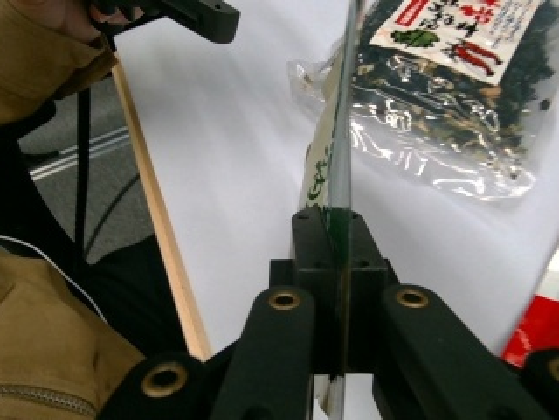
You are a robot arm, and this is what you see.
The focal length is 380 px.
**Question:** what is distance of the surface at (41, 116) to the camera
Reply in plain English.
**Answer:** The depth of the surface at (41, 116) is 33.4 centimeters.

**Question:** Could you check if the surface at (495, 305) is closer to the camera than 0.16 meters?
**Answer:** No

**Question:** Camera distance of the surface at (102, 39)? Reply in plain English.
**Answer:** The distance from the camera to the surface at (102, 39) is 29.8 centimeters.

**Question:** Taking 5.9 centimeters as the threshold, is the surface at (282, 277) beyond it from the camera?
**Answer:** Yes

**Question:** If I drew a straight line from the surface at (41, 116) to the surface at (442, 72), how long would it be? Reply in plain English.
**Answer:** The distance separating the surface at (41, 116) and the surface at (442, 72) is roughly 33.2 centimeters.

